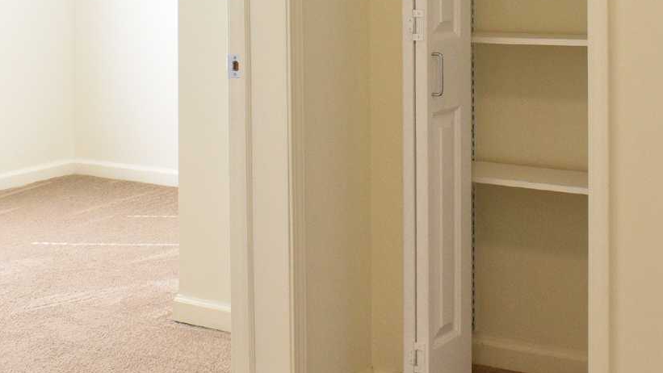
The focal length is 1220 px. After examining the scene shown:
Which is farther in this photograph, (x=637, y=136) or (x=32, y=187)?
(x=32, y=187)

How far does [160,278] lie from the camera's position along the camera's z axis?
4.85 meters

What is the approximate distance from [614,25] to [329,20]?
0.75 metres

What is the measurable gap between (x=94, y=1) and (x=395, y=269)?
410 cm

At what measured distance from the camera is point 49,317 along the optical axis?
434cm

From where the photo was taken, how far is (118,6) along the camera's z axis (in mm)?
6870

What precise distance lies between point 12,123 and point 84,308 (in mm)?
2605

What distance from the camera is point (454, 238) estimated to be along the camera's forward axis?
324 centimetres

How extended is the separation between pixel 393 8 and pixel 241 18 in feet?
1.53

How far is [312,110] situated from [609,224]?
0.81 meters

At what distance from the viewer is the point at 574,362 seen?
3540 millimetres

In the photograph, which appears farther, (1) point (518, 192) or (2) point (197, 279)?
(2) point (197, 279)

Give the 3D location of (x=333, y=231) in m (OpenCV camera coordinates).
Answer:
(0.01, 0.12, 3.28)

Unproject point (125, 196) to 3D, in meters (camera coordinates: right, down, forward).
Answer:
(-1.08, 0.05, 6.52)

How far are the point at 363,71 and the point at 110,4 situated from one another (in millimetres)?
3854

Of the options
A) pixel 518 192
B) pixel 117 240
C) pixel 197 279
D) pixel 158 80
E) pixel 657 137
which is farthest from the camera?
pixel 158 80

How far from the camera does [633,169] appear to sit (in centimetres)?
297

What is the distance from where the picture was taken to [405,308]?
10.2ft

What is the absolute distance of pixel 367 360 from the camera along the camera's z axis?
3446mm

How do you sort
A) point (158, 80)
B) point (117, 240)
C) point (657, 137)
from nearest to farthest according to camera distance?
point (657, 137), point (117, 240), point (158, 80)

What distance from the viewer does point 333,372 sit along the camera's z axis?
3.30 m

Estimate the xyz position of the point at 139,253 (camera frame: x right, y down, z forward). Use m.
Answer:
(-0.81, 0.28, 5.27)

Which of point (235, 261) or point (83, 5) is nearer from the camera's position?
point (235, 261)
